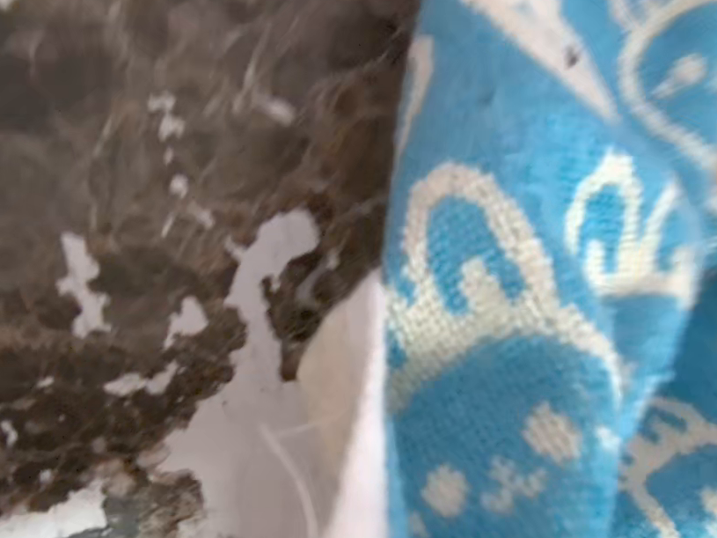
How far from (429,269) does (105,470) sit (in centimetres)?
8.7

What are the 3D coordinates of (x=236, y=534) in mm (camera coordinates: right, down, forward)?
(-31, 64, 143)

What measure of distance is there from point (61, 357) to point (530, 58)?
0.112 m

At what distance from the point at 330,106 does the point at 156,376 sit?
0.250ft

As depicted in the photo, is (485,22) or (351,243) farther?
(351,243)

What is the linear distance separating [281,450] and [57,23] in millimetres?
102

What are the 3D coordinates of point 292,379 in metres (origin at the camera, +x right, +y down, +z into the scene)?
(-0.017, 0.027, 0.150)

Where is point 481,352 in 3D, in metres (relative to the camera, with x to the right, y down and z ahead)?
(0.019, 0.013, 0.091)

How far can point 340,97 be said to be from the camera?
0.158m

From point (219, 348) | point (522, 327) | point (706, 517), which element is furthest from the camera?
point (219, 348)

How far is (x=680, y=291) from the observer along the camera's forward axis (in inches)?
4.47

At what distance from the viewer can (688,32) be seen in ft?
0.519

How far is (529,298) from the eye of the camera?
0.308ft

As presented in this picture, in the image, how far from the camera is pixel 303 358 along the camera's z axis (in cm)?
15.0

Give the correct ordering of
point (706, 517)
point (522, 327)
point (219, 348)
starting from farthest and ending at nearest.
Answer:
point (219, 348), point (706, 517), point (522, 327)

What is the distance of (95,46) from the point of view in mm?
132

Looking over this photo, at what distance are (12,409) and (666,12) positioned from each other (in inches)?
6.99

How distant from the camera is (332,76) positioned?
15.8 cm

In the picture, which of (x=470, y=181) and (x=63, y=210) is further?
(x=63, y=210)

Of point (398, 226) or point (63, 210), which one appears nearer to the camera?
point (398, 226)

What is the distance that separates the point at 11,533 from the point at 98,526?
0.057 ft

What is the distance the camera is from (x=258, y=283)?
0.483ft

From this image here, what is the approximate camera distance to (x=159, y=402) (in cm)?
13.5
